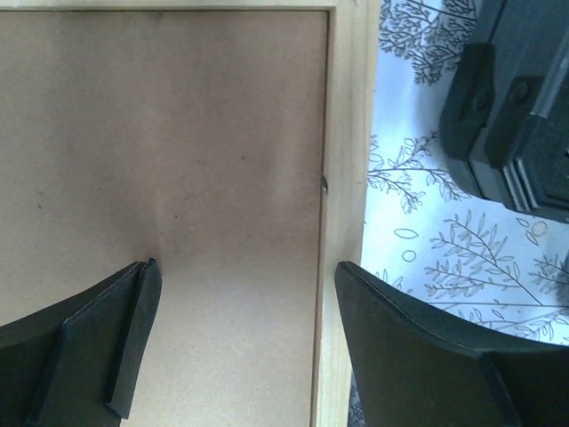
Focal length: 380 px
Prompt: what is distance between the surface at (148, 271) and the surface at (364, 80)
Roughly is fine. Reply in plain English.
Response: The distance from the surface at (148, 271) to the surface at (364, 80) is 10 centimeters.

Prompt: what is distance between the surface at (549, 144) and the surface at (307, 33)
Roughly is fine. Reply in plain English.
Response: The distance from the surface at (549, 144) to the surface at (307, 33) is 8 centimeters.

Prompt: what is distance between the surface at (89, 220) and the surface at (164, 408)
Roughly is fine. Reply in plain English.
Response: The distance from the surface at (89, 220) to the surface at (164, 408) is 9 centimeters.

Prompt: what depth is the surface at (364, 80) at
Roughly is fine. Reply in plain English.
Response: The depth of the surface at (364, 80) is 14 centimeters.

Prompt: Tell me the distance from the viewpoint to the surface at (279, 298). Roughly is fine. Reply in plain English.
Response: The picture puts the surface at (279, 298) at a depth of 16 centimeters.

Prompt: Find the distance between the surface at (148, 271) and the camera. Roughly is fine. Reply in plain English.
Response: From where the picture was taken, the surface at (148, 271) is about 14 centimeters away.

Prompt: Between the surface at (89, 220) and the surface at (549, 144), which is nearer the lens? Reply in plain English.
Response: Between the surface at (549, 144) and the surface at (89, 220), the lens is nearest to the surface at (549, 144).

